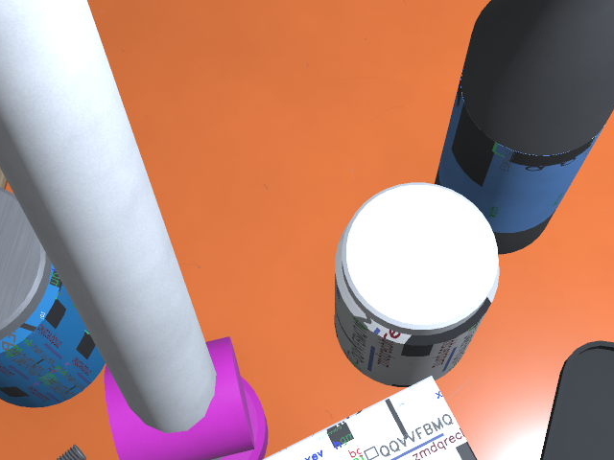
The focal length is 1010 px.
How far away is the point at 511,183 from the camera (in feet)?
1.723

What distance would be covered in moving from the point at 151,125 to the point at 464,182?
0.224 m

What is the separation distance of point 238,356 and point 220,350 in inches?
4.93

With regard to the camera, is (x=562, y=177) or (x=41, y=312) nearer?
(x=41, y=312)

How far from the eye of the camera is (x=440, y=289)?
488 mm

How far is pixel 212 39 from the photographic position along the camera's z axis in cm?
68.9

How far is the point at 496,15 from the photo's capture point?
17.83 inches

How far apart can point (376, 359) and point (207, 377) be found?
12.3 centimetres

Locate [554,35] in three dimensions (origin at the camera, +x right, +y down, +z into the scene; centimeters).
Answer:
(10.4, -8.2, 42.4)

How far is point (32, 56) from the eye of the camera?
271 mm

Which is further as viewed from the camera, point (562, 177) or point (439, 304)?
point (562, 177)

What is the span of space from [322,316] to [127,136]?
0.313 metres

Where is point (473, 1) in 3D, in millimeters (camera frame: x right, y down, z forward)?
(115, -158, 694)

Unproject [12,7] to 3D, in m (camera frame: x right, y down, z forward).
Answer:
(-0.075, -0.057, 0.256)

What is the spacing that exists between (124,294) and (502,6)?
0.701 ft

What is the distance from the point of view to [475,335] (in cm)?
61.3

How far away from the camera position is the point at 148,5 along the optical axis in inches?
27.54

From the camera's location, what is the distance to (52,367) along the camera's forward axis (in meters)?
0.538

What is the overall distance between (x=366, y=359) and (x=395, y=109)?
18.7cm

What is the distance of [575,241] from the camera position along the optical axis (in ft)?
2.075

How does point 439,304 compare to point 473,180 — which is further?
point 473,180
